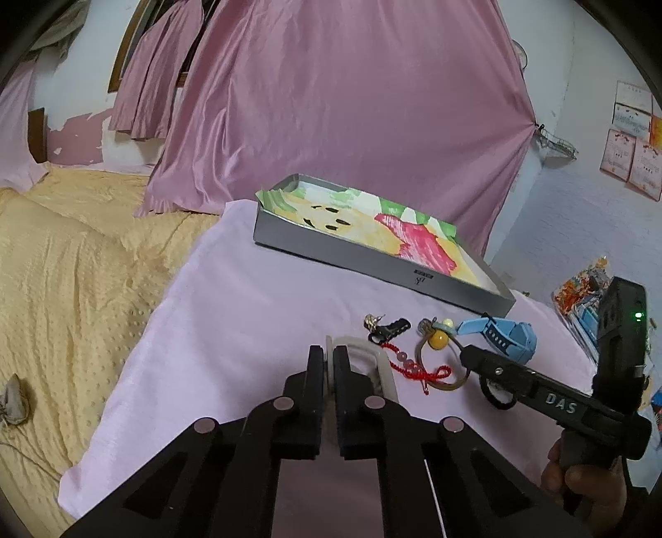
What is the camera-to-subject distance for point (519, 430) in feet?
0.53

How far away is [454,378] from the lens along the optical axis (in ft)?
0.63

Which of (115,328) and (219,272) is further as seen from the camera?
(115,328)

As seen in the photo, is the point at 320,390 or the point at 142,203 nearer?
the point at 320,390

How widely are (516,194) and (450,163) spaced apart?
547 mm

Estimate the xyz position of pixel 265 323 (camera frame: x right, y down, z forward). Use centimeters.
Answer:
(-4.5, 2.5, 17.7)

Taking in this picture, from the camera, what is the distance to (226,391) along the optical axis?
127 millimetres

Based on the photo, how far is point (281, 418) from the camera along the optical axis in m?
0.07

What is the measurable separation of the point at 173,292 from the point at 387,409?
166mm

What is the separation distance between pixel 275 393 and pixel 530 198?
164.8 cm

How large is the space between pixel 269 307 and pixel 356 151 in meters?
0.93

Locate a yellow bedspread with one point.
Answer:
[62, 269]

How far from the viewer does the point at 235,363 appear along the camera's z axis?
0.14 metres

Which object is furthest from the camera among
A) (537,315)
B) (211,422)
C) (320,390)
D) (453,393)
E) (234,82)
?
(234,82)

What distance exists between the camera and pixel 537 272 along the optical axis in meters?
1.00

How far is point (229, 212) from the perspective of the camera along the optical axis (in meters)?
0.29

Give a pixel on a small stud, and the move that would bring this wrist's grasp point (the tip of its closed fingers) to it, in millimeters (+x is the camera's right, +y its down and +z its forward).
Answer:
(369,320), offset (36, -8, 79)

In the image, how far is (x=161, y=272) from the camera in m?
0.51

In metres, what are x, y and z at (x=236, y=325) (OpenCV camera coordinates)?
(-0.063, 0.026, 0.166)
